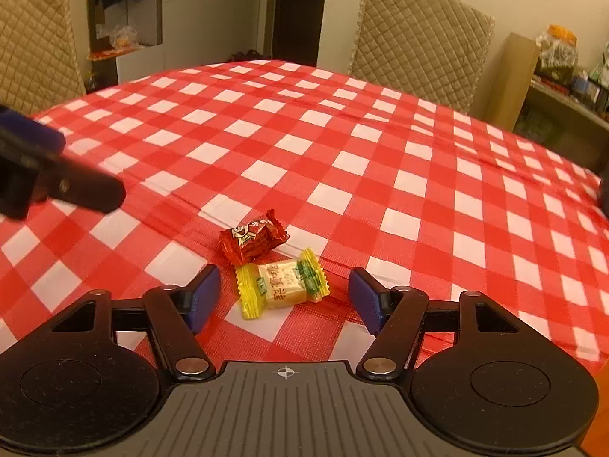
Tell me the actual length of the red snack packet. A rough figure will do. approximately 3 cm
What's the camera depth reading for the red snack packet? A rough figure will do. approximately 16 cm
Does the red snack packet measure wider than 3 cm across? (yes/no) no
